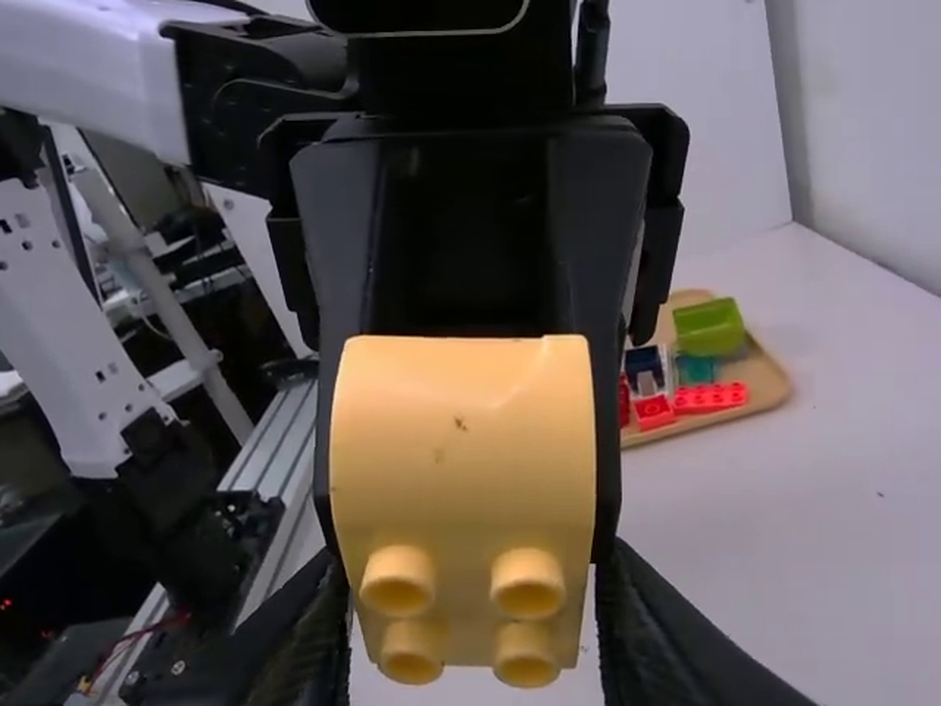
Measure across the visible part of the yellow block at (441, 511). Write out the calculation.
Actual size ≈ 3.1 cm
Endpoints: (333, 511), (593, 511)
Size in pixels = 593 − 333 = 260 px
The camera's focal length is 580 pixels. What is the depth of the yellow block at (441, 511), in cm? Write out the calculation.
Depth = focal length × actual size ÷ size in pixels = 580 × 3.1 ÷ 260 = 6.9 cm
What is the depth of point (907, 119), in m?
0.572
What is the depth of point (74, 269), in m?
0.375
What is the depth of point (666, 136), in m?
0.134
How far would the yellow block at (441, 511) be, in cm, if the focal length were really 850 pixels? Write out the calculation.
Depth = focal length × actual size ÷ size in pixels = 850 × 3.1 ÷ 260 = 10.1 cm
